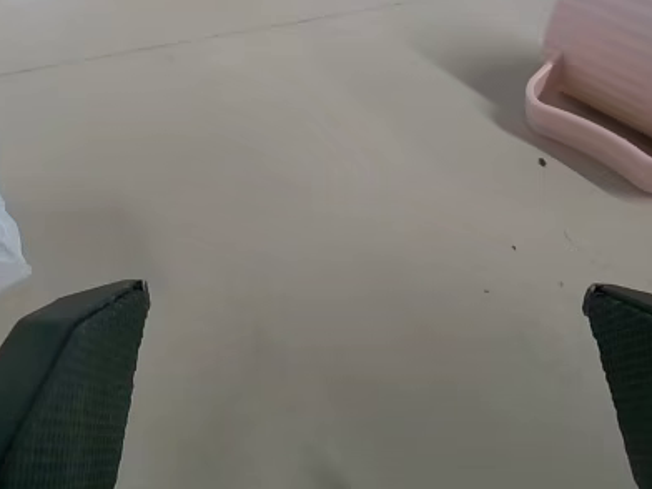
Give me the depth of the surface at 524,133. Answer in a sentence.
=> The surface at 524,133 is at a depth of 252 mm.
Of the surface at 276,320 and the surface at 421,255, which one is farther from the camera? Answer in a sentence.
=> Of the surface at 421,255 and the surface at 276,320, the one farther from the camera is the surface at 421,255.
Nearer to camera: the surface at 391,207, or the surface at 25,361? Answer in a sentence.
=> Out of the surface at 391,207 and the surface at 25,361, closest to the camera is the surface at 25,361.
